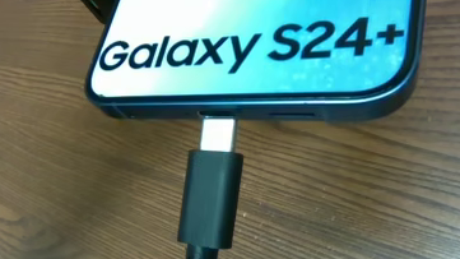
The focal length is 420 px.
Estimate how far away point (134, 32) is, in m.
0.10
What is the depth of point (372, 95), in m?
0.07
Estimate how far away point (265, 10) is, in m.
0.09
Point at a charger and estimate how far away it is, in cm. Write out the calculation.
Location: (212, 202)
Edges: (179, 229), (232, 237)
Apparent size = √((232 − 179)² + (237 − 229)²) = 54 px
Actual size ≈ 1.2 cm
Distance from the camera = focal length × actual size / apparent size = 420 × 1.2 / 54 = 9.3 cm
